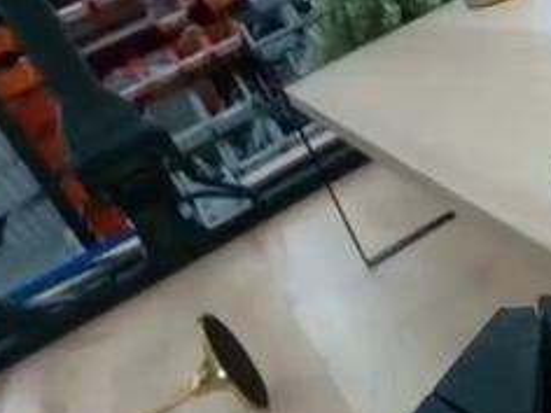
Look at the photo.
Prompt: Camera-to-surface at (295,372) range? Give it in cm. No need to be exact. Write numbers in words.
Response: forty-nine centimetres

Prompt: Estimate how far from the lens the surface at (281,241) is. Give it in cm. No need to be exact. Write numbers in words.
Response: seventy-one centimetres

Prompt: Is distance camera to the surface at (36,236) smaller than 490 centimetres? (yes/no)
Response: yes

